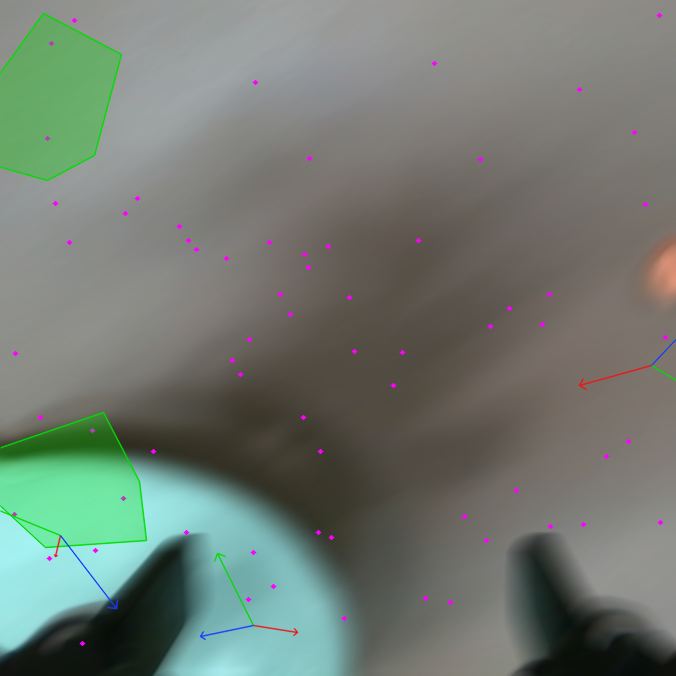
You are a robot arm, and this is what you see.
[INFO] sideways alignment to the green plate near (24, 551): left: 13 cm
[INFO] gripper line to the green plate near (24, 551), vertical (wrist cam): down: 2 cm
